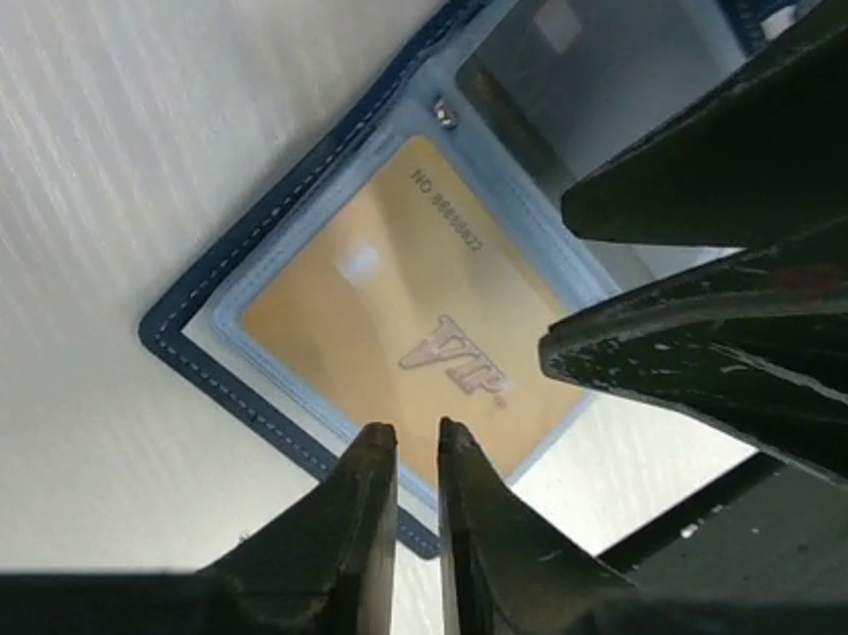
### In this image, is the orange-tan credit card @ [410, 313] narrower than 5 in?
Yes

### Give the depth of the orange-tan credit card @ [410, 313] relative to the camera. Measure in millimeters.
Approx. 177 mm

